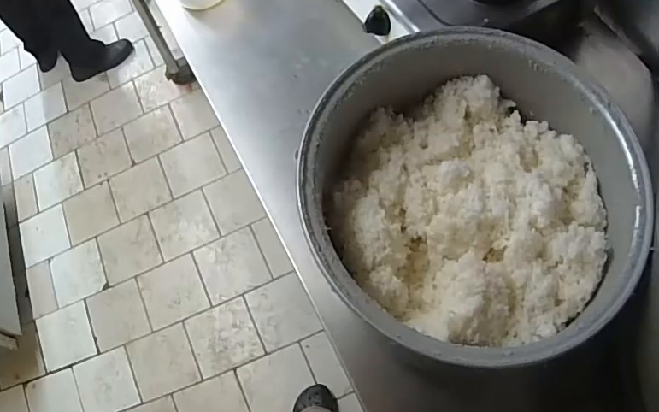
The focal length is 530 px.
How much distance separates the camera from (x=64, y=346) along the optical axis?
1463 millimetres

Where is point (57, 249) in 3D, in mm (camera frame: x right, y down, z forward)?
(-921, 156, 1619)

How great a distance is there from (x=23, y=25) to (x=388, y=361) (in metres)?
1.847

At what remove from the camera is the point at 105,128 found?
1842 mm

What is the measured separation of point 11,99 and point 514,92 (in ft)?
7.013

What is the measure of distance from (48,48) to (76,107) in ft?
0.966

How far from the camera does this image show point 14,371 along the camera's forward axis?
1.446m

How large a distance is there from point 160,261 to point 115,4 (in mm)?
1372

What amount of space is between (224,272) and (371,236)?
112.0 cm

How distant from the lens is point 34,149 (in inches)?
72.49

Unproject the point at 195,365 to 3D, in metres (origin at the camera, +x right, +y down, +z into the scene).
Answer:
(-0.372, 0.464, 1.438)

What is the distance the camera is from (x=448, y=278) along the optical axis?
511 mm

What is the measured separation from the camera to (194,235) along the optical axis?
1619 mm

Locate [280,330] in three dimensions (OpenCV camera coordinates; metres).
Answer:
(-0.133, 0.358, 1.485)

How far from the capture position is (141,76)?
6.346 ft

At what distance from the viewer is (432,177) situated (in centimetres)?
56.3

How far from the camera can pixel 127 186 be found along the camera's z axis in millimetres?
1724
